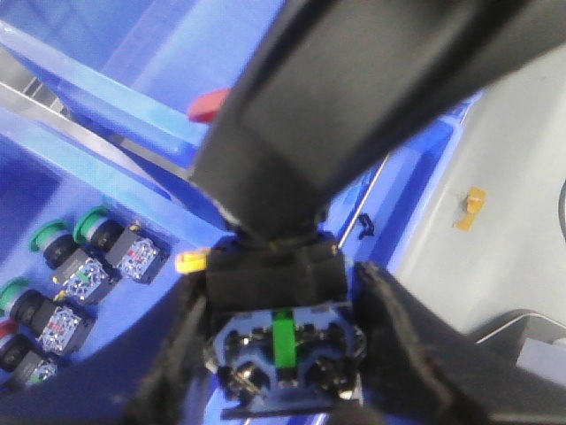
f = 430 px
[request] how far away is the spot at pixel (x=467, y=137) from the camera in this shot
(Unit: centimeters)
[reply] 124.6cm.
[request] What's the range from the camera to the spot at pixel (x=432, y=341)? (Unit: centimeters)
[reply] 7.8cm.
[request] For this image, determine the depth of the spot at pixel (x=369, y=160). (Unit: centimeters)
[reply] 7.3cm.
